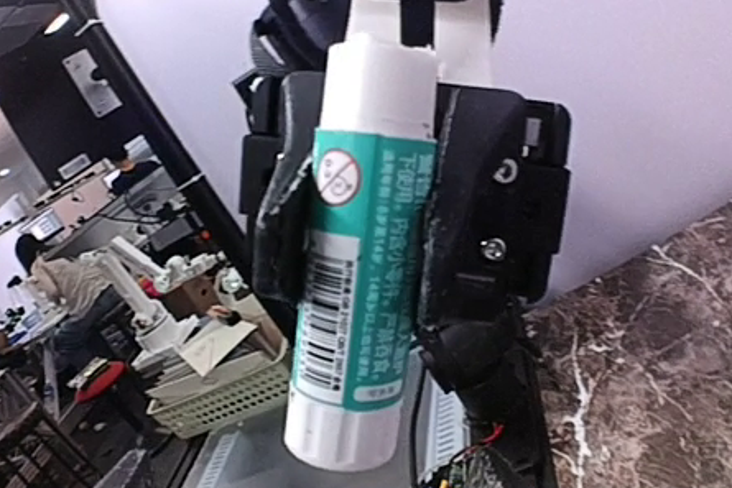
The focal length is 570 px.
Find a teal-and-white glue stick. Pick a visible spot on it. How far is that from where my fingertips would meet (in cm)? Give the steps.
Where the fingertips would meet: pixel (310, 477), depth ≈ 9.4 cm
Teal-and-white glue stick: pixel (374, 148), depth ≈ 9.8 cm
Forward = object depth - fingertip depth = 9.8 - 9.4 = 0.4 cm
Right of the fingertips ≈ 1.1 cm
Down from the fingertips ≈ -5.9 cm
Straight-line distance = sqrt(forward^2 + right^2 + down^2) = sqrt(0.4^2 + 1.1^2 + (-5.9)^2) = 6.0 cm
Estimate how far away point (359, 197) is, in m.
0.099
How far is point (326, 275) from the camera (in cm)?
10.2
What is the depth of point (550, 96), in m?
0.618
